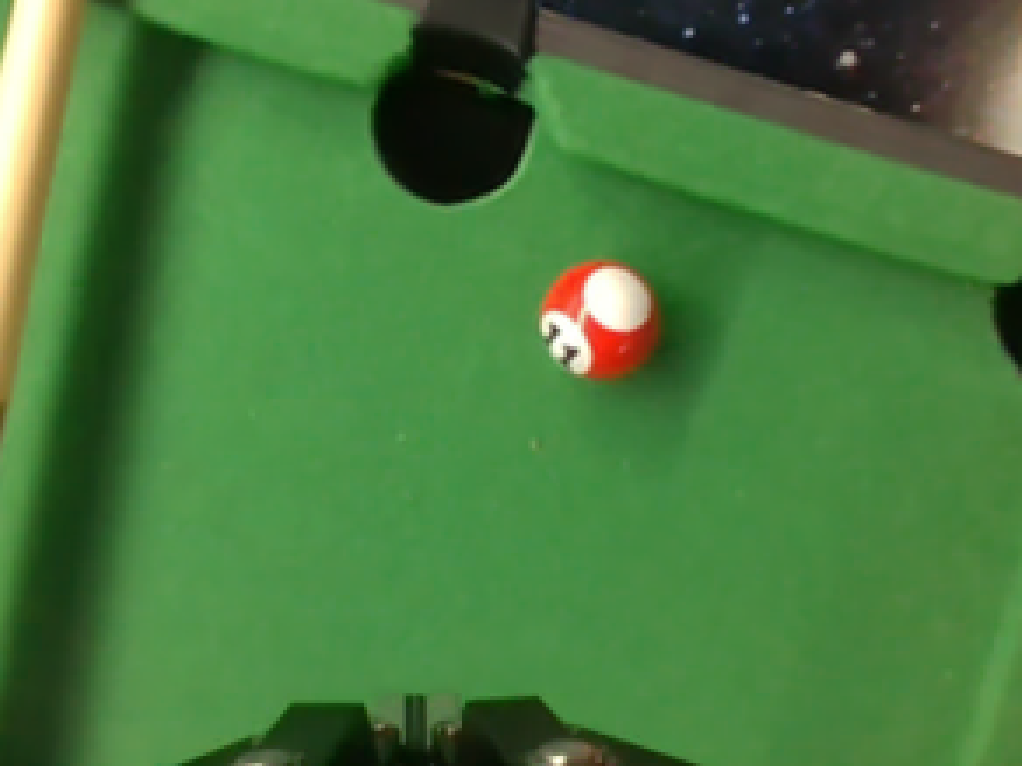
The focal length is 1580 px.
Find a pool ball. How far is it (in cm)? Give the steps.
Position in the image: (600, 313)
Opposite edges: (544, 321), (659, 321)
Size in pixels = 659 - 544 = 115 px
Real size ~ 2.4 cm
Depth = focal length * real size / size in pixels = 1580 * 2.4 / 115 = 33.0 cm
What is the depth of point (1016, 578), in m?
0.34
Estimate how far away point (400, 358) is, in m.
0.34
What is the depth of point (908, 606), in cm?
34.1
